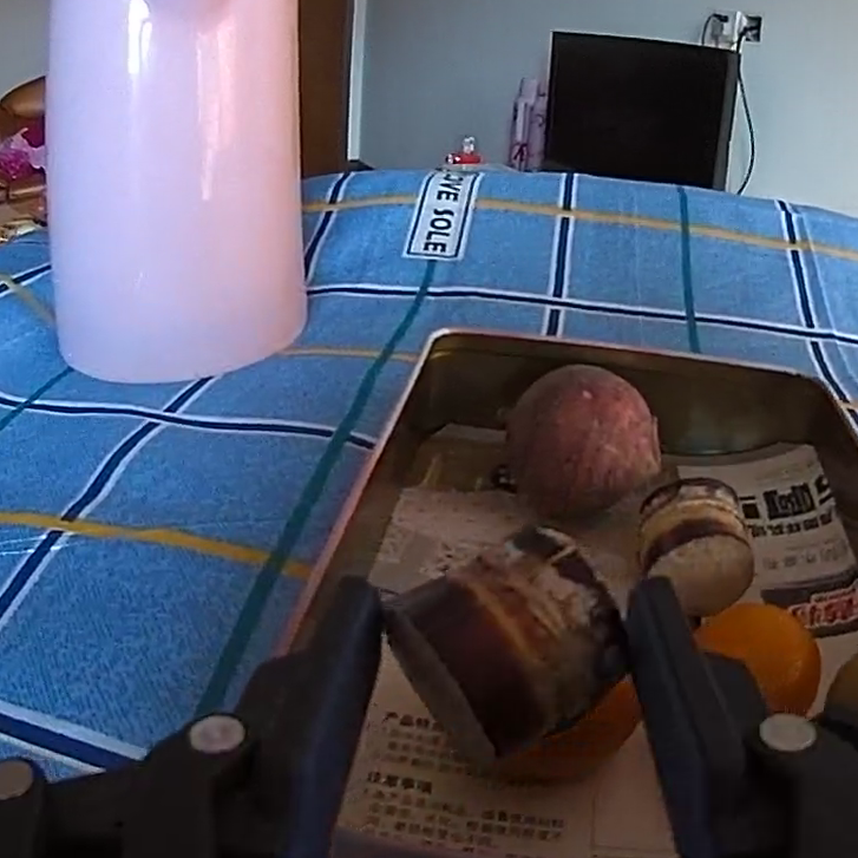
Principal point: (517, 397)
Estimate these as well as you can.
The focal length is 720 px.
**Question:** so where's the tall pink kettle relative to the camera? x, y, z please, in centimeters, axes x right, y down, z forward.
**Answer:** (-14.0, -12.8, 26.3)

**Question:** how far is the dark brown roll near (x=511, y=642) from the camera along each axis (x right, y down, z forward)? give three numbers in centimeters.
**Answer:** (0.2, 3.4, 10.5)

